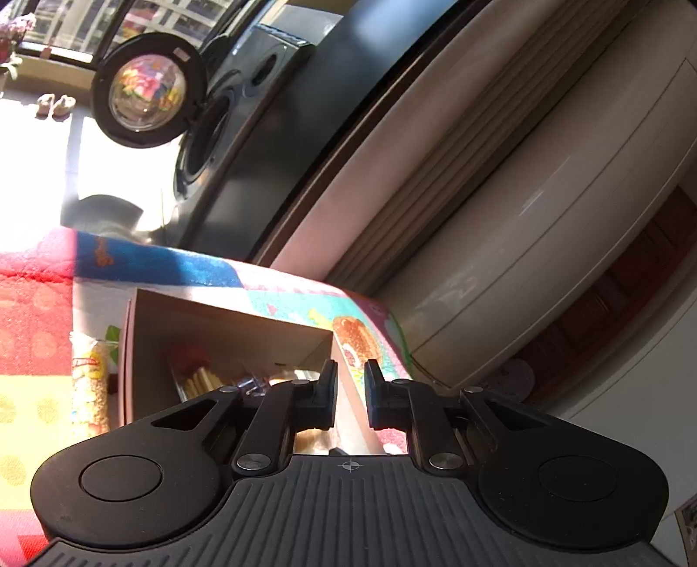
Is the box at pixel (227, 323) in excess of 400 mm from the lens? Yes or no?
no
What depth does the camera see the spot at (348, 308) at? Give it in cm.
approx. 48.0 cm
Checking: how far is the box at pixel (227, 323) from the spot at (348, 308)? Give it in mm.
approx. 252 mm
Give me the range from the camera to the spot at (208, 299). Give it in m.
approx. 0.310 m
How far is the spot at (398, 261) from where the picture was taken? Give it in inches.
approx. 29.7 in
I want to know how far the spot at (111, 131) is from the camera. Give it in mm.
approx. 923 mm
